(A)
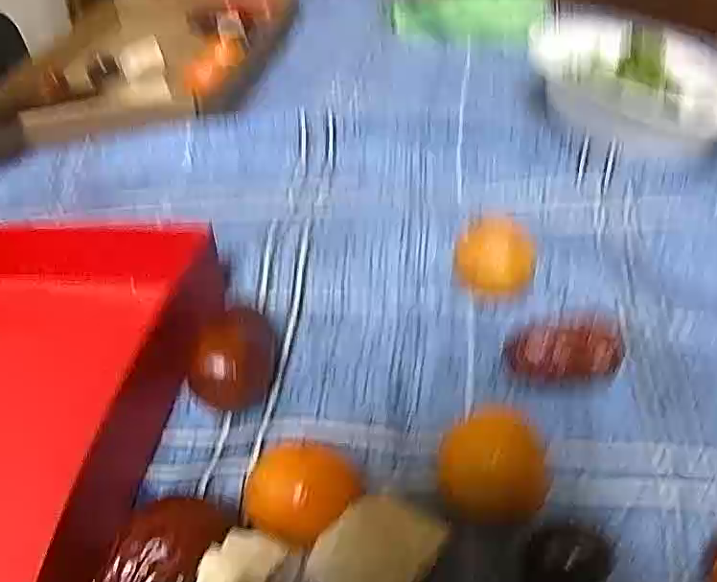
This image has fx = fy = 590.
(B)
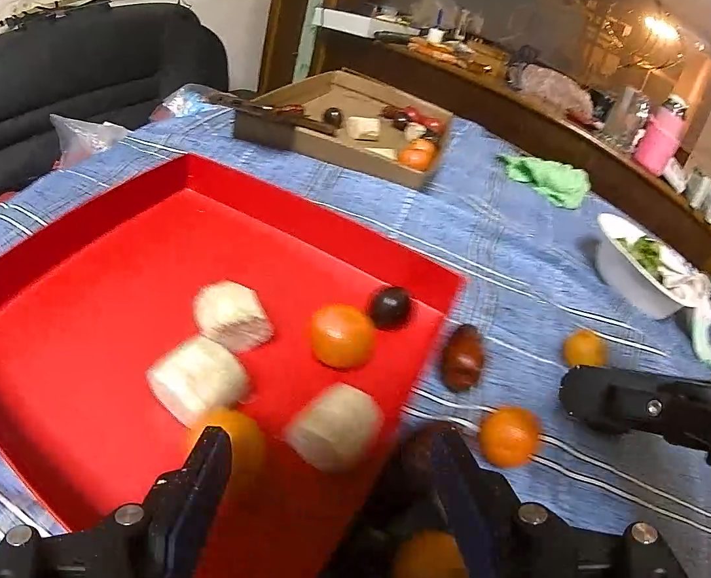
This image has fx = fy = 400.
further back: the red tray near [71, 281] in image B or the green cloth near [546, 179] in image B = green cloth
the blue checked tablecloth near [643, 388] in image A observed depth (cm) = 21
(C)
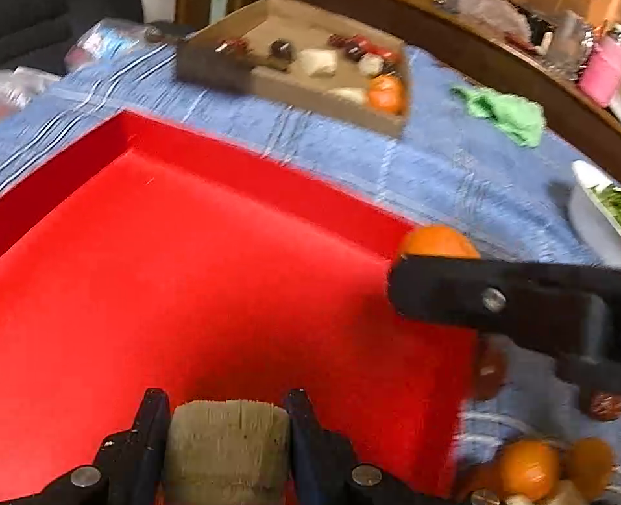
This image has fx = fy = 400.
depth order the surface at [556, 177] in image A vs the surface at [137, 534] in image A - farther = surface at [556, 177] in image A
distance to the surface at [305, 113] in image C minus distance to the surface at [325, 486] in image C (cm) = 24
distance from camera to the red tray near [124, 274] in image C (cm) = 18
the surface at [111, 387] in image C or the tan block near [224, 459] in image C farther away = surface at [111, 387] in image C
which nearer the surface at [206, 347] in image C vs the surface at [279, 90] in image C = surface at [206, 347] in image C
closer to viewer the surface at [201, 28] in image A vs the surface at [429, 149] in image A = surface at [429, 149] in image A
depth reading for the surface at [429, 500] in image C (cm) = 7
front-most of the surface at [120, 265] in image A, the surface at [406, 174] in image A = surface at [120, 265] in image A
